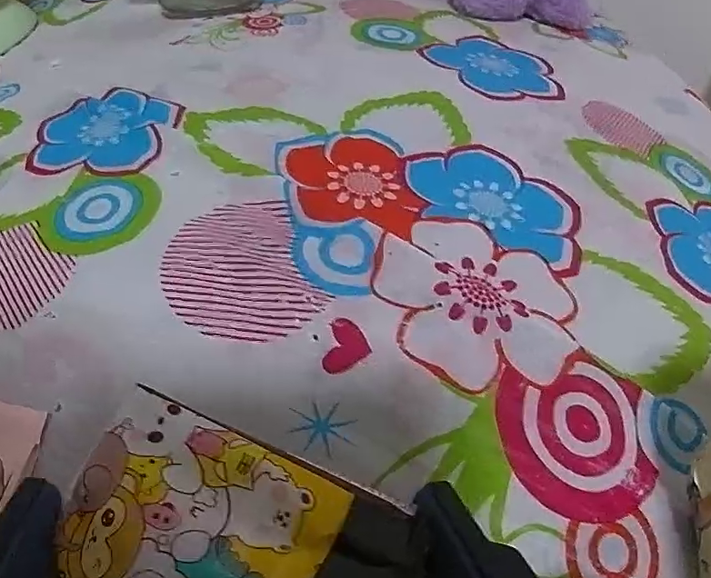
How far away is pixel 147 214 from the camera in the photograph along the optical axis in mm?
195

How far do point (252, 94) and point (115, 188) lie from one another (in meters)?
0.091

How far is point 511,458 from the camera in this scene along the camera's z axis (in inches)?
5.52

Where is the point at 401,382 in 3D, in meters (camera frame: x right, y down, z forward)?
(0.013, 0.025, 0.154)

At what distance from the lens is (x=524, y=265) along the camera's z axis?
0.626 feet

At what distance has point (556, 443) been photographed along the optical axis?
0.473ft

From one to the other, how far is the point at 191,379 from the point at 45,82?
0.238 meters

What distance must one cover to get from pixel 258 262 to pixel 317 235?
0.023 meters

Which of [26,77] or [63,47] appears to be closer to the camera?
[26,77]

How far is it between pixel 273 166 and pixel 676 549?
0.194 metres

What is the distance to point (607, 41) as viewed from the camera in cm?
38.5

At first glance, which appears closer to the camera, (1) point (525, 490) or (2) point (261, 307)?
(1) point (525, 490)

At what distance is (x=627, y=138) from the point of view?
269mm

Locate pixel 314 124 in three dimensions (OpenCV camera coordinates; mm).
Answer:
(-16, -74, 244)

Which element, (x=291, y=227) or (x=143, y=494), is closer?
(x=143, y=494)

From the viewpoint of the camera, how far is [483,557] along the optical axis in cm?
8.8

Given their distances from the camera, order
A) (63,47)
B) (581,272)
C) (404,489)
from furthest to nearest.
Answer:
(63,47) → (581,272) → (404,489)

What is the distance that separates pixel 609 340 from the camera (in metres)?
0.172

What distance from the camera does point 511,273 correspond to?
18.7cm

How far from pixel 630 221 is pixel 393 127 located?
112 mm

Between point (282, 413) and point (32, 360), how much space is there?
0.257 ft

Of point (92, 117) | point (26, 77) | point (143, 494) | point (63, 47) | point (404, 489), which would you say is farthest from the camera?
point (63, 47)

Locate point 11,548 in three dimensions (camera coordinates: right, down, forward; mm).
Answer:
(-56, 43, 73)
